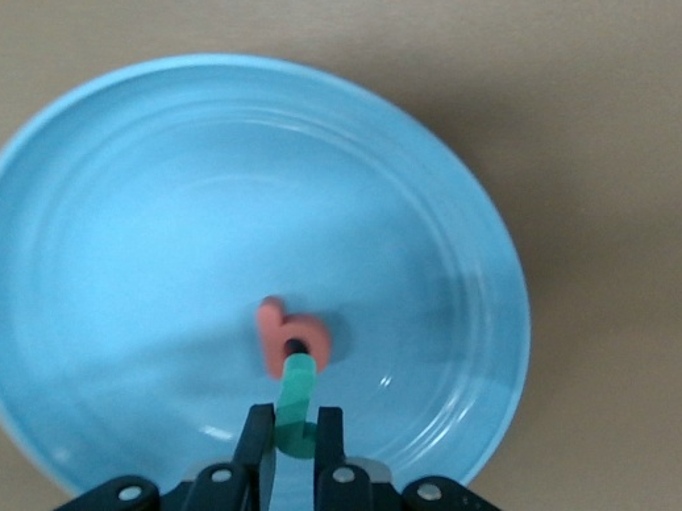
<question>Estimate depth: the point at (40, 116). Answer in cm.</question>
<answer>14.6 centimeters</answer>
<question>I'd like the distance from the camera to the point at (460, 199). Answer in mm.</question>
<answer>162 millimeters</answer>
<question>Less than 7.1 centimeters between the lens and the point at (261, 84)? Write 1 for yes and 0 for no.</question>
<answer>0</answer>
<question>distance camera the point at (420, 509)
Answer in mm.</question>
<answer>106 millimeters</answer>
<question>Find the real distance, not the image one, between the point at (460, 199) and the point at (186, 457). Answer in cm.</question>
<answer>15.4 centimeters</answer>
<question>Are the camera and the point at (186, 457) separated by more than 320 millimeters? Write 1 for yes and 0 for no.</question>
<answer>0</answer>
